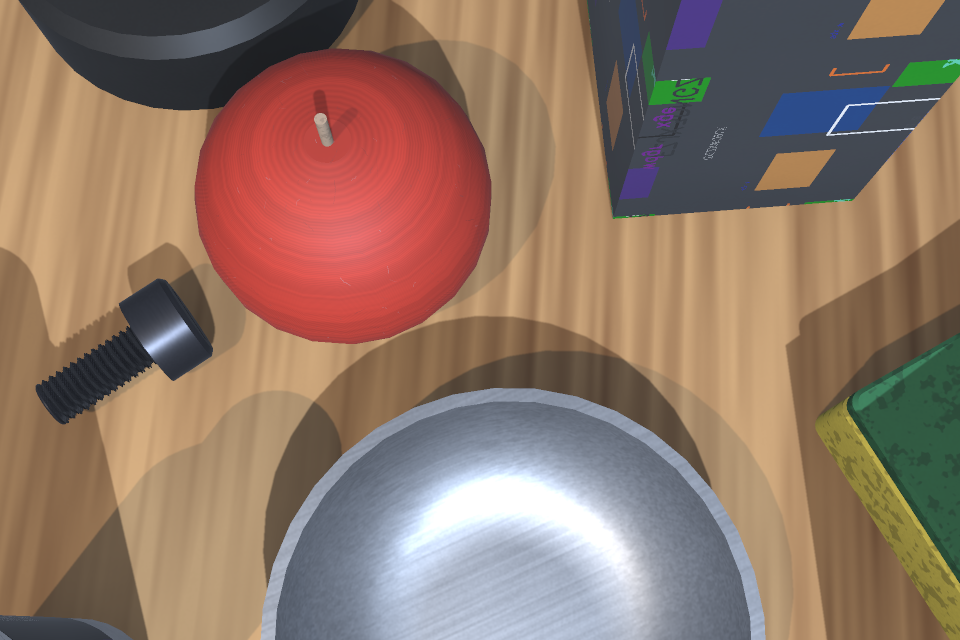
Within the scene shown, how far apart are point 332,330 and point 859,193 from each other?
0.14 metres

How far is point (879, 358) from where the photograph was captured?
28.0 cm

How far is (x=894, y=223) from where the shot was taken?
28.9 centimetres

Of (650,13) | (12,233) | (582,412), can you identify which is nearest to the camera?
(650,13)

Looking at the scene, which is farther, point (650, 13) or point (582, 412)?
point (582, 412)

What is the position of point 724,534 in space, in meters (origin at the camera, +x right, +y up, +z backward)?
(0.052, -0.046, -0.239)

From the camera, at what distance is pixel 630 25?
241 mm

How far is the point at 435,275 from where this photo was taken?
0.24 metres

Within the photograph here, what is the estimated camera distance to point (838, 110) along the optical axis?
23.6 centimetres

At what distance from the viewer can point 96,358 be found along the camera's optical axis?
0.27 m

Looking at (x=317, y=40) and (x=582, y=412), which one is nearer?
(x=582, y=412)

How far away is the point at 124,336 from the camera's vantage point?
267mm

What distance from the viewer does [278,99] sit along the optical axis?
0.23m

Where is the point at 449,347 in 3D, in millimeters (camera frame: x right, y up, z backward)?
(-8, -7, -281)

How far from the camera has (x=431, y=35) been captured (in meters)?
0.30

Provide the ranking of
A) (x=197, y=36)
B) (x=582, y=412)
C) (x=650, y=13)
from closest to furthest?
1. (x=650, y=13)
2. (x=582, y=412)
3. (x=197, y=36)

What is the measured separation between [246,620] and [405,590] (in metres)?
0.04

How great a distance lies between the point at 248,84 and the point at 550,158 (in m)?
0.09

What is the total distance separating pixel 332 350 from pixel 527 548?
69 millimetres

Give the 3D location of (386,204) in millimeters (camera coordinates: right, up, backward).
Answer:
(-19, 24, -228)
